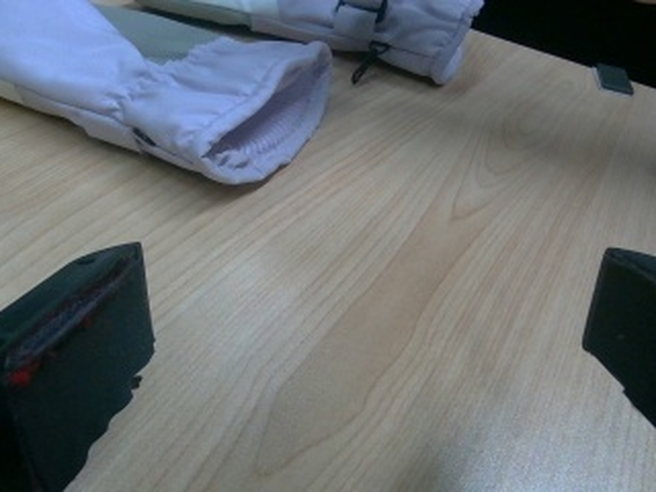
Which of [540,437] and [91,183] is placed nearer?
[540,437]

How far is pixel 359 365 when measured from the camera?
0.137 metres

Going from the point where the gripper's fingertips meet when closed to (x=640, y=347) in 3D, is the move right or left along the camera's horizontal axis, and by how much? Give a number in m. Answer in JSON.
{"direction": "right", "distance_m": 0.044}

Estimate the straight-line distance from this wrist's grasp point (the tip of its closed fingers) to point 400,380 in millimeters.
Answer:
42

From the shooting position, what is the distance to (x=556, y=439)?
12.7 centimetres

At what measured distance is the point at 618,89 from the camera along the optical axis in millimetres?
304

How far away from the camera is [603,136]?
0.262 m

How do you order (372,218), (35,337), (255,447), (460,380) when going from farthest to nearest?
(372,218), (460,380), (255,447), (35,337)

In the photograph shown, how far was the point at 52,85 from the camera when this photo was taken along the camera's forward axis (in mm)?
183

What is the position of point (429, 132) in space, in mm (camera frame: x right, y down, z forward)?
(55, -62, 244)

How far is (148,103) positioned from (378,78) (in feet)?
0.524

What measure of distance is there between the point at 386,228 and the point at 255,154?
6.4cm

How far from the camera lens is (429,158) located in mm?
225

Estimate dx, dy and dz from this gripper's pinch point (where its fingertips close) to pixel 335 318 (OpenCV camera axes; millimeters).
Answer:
(-7, 17, 35)

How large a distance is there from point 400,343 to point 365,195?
0.251 ft

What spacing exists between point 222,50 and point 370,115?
0.085 metres

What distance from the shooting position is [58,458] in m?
0.061

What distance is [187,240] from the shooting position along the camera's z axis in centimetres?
16.6

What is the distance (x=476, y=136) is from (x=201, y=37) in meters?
0.160

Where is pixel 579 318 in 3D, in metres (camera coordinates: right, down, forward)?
(0.091, 0.026, 0.160)

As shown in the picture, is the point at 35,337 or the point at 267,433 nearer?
the point at 35,337

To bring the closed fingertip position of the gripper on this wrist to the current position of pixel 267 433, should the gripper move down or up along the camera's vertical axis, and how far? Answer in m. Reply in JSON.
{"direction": "down", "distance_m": 0.043}

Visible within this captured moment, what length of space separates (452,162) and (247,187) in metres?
0.104

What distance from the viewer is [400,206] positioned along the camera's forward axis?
0.195 m

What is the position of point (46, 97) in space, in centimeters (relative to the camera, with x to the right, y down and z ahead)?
(-11.9, -6.3, 18.6)

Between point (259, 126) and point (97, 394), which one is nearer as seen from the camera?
point (97, 394)

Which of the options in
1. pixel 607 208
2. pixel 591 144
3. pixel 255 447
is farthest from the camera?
pixel 591 144
